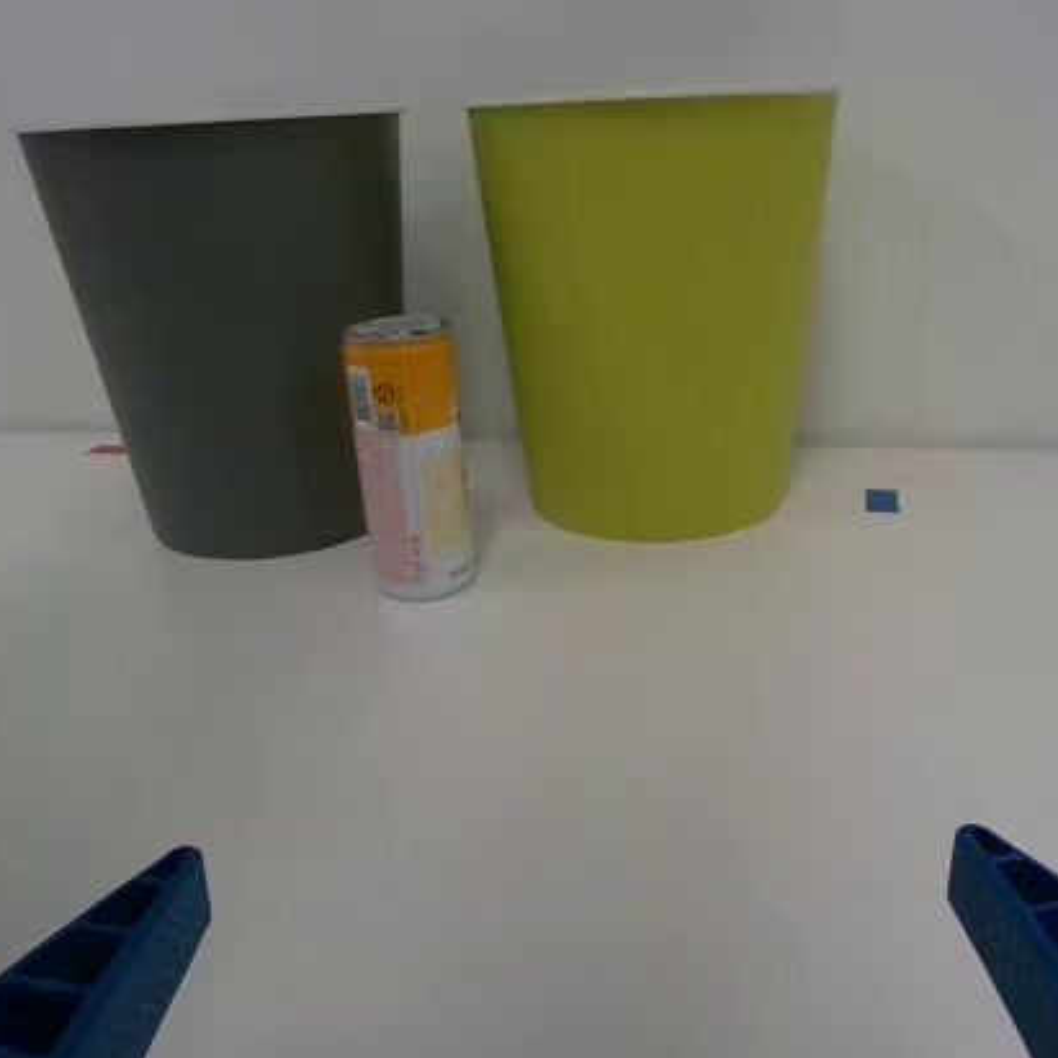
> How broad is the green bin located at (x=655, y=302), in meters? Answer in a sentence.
The real-world width of the green bin located at (x=655, y=302) is close to 0.170 meters.
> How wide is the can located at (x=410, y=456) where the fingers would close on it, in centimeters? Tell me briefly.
The width of the can located at (x=410, y=456) is 4.9 centimeters.
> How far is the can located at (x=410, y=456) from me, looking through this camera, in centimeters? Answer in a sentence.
The camera is separated from the can located at (x=410, y=456) by 47.8 centimeters.
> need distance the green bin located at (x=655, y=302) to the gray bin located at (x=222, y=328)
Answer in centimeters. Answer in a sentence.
Measured in 3D, the distance from the green bin located at (x=655, y=302) to the gray bin located at (x=222, y=328) is 21.8 centimeters.
